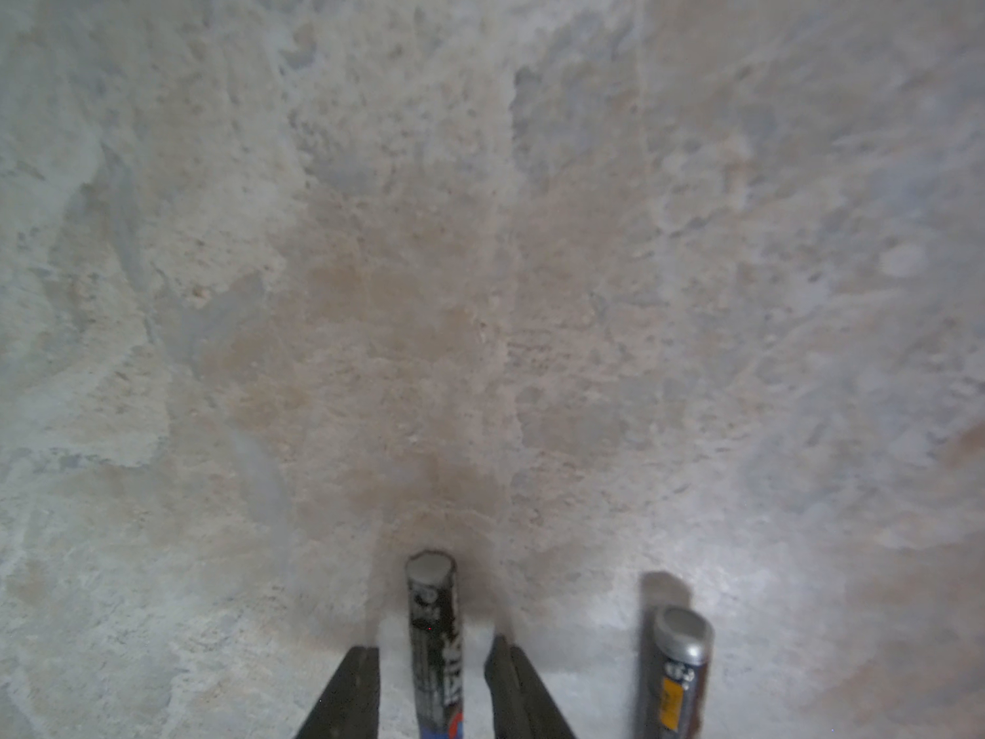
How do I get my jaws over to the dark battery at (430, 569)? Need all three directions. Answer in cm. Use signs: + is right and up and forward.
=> [-0.2, +2.3, +0.0]
